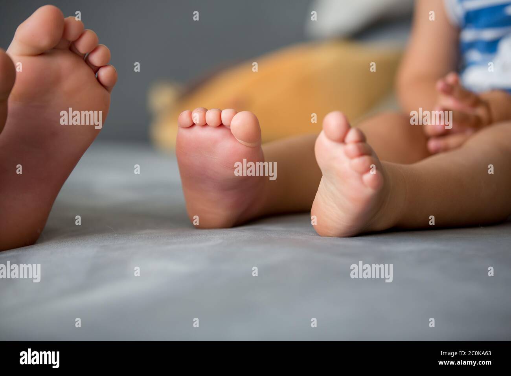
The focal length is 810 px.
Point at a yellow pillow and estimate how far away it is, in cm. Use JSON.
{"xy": [286, 88], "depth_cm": 130.5}
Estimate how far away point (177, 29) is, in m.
1.546
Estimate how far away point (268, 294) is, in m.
0.568
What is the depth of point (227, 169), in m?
0.697
